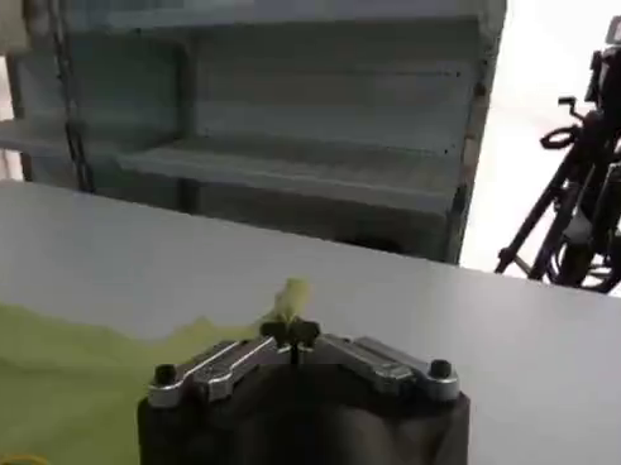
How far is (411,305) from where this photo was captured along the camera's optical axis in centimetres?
37.4

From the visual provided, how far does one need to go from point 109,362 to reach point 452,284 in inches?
12.02

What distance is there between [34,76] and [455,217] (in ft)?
5.970

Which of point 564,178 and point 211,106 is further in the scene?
point 211,106

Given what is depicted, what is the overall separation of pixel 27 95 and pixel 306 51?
1.338m

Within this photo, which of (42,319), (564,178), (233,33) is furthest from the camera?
(233,33)

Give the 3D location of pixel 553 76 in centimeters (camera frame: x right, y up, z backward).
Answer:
(60.5, 39.0, -109.7)

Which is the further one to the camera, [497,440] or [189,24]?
[189,24]

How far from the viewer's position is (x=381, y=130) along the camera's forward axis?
121.9 centimetres

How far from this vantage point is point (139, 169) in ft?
3.787

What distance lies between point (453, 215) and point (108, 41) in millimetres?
992

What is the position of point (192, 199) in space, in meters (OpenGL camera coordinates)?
(-0.430, 0.121, -1.501)

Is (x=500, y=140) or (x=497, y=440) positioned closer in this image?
(x=497, y=440)

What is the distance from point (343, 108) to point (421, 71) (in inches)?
9.17

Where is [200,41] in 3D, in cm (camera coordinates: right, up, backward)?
(-35.9, 62.2, -134.6)

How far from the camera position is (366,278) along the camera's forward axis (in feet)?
1.364

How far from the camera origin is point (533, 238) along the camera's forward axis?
47.29 inches

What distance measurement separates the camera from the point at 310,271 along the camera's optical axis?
0.426 metres

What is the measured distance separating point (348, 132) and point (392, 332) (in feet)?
3.272

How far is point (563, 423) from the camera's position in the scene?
0.259 metres

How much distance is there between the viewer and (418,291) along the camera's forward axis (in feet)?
1.297

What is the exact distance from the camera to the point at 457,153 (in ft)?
3.819

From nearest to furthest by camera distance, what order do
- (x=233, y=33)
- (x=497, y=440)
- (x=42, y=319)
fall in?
(x=497, y=440), (x=42, y=319), (x=233, y=33)
